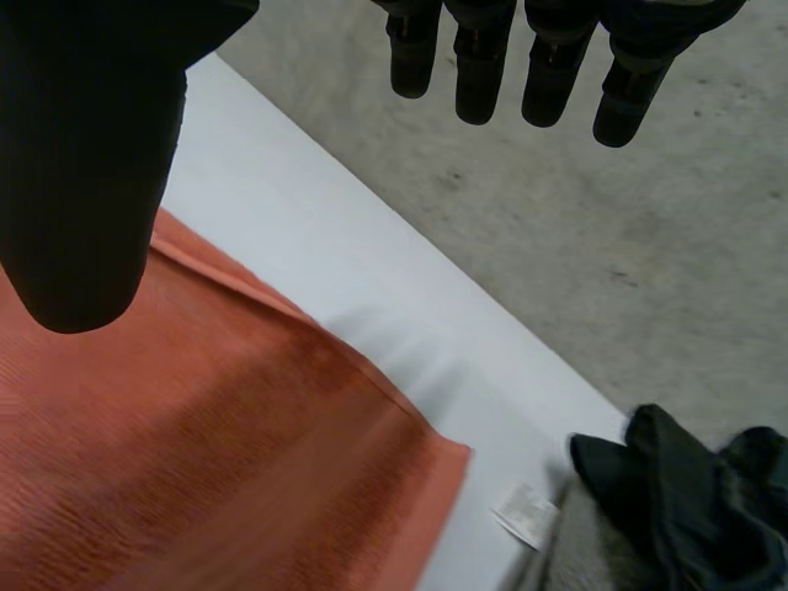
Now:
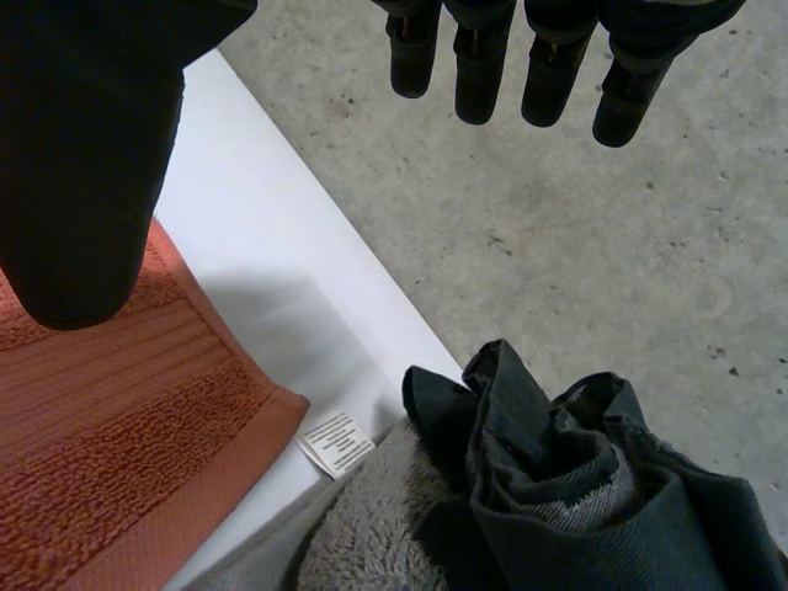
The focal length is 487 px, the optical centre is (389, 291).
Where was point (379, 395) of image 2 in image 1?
[545, 455]
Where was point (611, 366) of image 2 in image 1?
[765, 378]
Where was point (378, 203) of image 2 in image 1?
[498, 260]
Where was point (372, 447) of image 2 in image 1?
[555, 511]
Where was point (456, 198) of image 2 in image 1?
[571, 243]
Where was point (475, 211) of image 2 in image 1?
[593, 251]
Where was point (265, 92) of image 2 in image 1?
[379, 183]
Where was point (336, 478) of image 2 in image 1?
[537, 548]
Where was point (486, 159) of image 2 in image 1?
[595, 202]
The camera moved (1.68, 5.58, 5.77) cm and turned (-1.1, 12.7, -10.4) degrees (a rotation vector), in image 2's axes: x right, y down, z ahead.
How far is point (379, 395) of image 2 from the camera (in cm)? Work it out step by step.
Same point in image 1: (545, 455)
Lens distortion: small
Without the rotation = (545, 455) rotated by (1.1, -12.7, 10.4) degrees = (403, 454)
Shift in y = 454 − 395 = 59 px
Pixels from centre = 454 − 291 = 163 px
Depth = (focal length × move down − pixels from centre × move ahead) ÷ shift = (487 × 5.58 − 163 × 5.77) ÷ 59 = (2717.46 − 940.51) ÷ 59 = 1776.95 ÷ 59 = 30.1 cm
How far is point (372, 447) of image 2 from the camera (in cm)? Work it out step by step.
Same point in image 1: (555, 511)
Lens distortion: small
Without the rotation = (555, 511) rotated by (1.1, -12.7, 10.4) degrees = (402, 507)
Shift in y = 507 − 447 = 60 px
Pixels from centre = 507 − 291 = 216 px
Depth = (focal length × move down − pixels from centre × move ahead) ÷ shift = (487 × 5.58 − 216 × 5.77) ÷ 60 = (2717.46 − 1246.32) ÷ 60 = 1471.14 ÷ 60 = 24.5 cm
